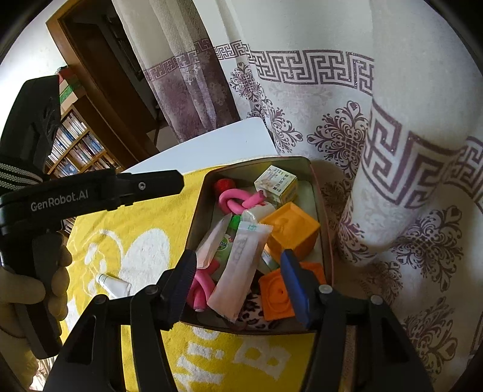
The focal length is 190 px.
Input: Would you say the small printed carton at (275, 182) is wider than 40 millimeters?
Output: yes
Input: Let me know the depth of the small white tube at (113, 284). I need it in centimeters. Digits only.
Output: 29.0
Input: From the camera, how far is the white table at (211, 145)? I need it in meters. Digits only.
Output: 0.473
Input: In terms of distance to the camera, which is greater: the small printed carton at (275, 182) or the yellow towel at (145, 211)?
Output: yellow towel
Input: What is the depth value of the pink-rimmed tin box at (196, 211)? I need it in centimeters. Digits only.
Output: 26.6
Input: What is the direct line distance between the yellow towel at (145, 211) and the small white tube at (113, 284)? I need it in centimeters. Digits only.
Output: 18.7
